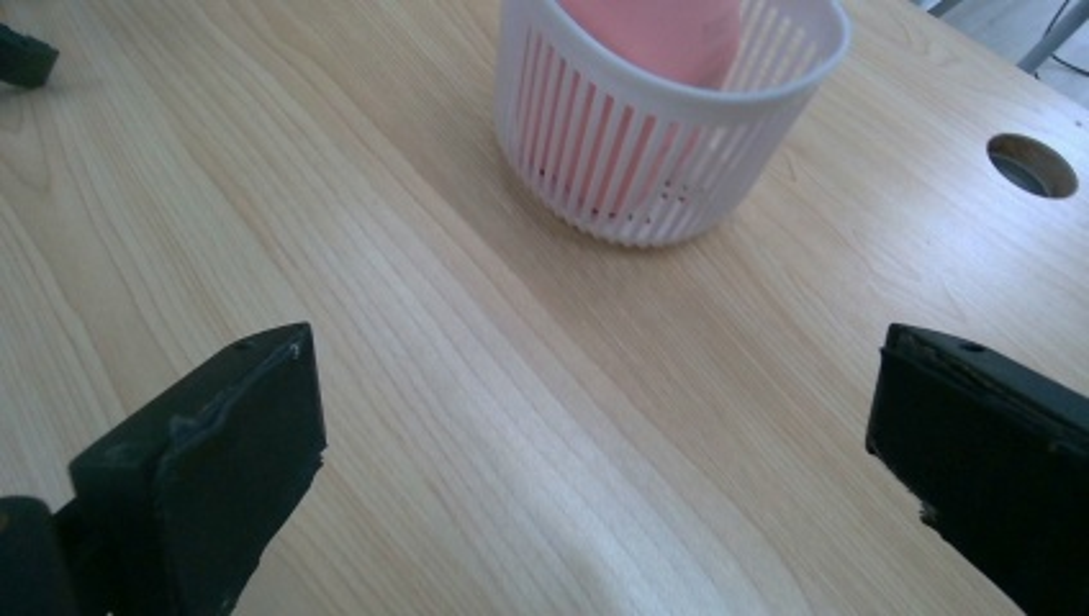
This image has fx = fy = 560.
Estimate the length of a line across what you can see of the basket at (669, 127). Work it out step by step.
True size ≈ 11.9 cm
Edge pixels: (496, 123), (792, 123)
Apparent size = 792 - 496 = 296 px
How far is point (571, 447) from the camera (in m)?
0.198
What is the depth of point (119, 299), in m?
0.207
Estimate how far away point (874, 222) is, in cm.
27.1
